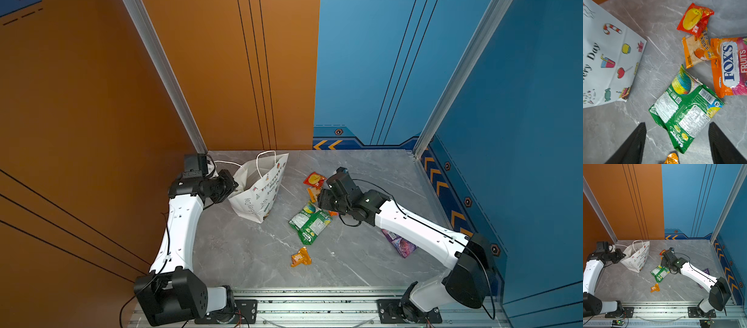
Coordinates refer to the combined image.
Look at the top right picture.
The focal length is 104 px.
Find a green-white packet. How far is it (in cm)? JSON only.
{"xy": [684, 111], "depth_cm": 24.4}
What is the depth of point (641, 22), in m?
0.40
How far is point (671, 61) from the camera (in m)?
0.32
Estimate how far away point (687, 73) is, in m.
0.27
